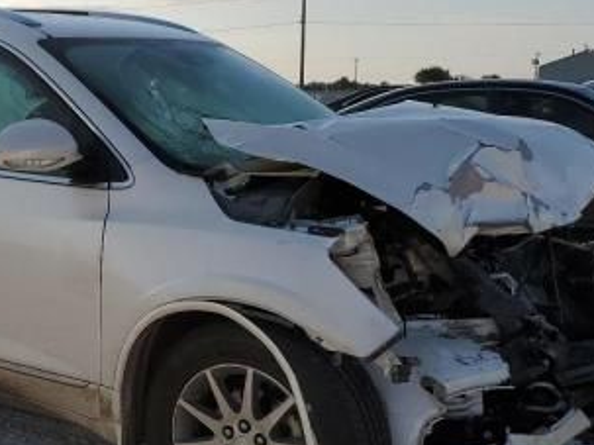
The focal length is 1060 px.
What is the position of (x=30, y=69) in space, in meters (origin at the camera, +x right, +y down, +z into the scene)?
(-1.00, -0.58, 3.94)

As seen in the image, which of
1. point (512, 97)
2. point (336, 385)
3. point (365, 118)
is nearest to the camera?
point (336, 385)

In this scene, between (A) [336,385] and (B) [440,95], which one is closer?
(A) [336,385]

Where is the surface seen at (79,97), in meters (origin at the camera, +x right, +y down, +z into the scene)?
(-0.79, -0.46, 3.83)

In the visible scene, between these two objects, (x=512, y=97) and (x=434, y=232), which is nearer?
(x=434, y=232)

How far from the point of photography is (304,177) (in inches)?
148

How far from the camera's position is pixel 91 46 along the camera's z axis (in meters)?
4.14

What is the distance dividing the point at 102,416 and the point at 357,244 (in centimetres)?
114

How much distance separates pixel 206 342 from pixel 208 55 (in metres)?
1.71

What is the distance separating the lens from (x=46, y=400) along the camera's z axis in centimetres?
386

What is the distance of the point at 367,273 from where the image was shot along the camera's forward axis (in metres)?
3.38

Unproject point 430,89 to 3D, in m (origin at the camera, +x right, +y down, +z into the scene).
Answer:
(1.23, -1.24, 10.23)

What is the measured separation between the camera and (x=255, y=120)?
4.37 m

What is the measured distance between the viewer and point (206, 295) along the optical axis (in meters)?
3.41

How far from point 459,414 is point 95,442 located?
1897 mm

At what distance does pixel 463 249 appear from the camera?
12.2ft

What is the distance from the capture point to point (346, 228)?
11.0ft

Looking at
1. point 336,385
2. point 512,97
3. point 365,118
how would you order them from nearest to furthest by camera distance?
point 336,385, point 365,118, point 512,97

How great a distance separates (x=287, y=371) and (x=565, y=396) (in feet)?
3.27

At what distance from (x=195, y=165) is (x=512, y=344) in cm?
123

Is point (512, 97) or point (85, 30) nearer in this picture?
point (85, 30)

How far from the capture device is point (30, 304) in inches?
149

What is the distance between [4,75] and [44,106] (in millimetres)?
269
